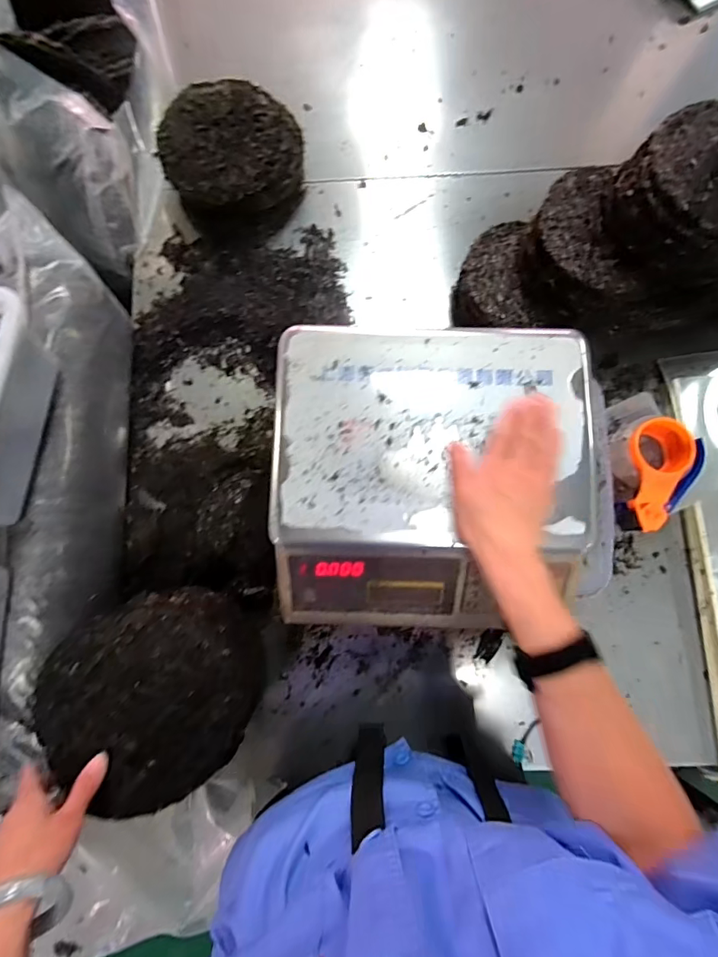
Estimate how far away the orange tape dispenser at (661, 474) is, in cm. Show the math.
Edge pixels: (660, 415), (659, 530)
Real span ≈ 15.8 cm
Span in pixels = √((660 - 659)² + (530 - 415)²) = 115 px
Focal length ≈ 460 px
Distance from the camera = focal length · real span / span in pixels = 460 · 15.8 / 115 = 63.2 cm
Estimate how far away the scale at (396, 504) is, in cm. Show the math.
Edge pixels: (271, 476), (611, 476)
Real span ≈ 37.1 cm
Span in pixels = 611 - 271 = 340 px
Distance from the camera = focal length · real span / span in pixels = 460 · 37.1 / 340 = 50.2 cm
